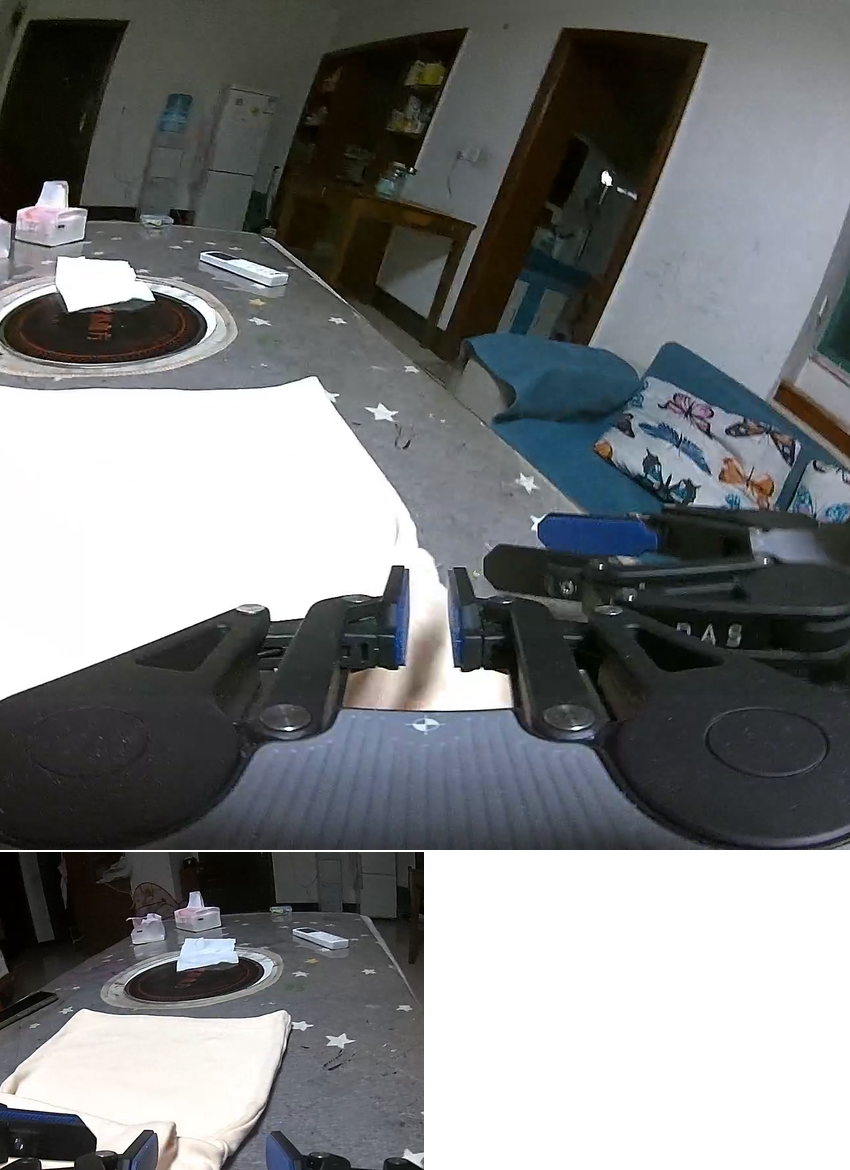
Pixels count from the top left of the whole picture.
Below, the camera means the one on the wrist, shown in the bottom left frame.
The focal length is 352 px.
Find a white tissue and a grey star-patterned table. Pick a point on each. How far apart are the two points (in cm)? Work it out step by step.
White tissue: pixel (207, 953), depth ≈ 67.0 cm
Grey star-patterned table: pixel (353, 1029), depth ≈ 36.2 cm
Gap across the image ≈ 23.6 cm
Depth gap = 67.0 - 36.2 = 30.8 cm
Total distance = √(gap across the image² + depth gap²) = √(23.6² + 30.8²) = 38.8 cm
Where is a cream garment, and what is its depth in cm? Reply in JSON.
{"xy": [164, 1057], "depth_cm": 34.7}
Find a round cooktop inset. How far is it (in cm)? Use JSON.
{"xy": [195, 982], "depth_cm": 56.1}
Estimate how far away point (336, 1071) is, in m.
0.301
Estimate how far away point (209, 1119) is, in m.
0.261
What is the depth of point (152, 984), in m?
0.582
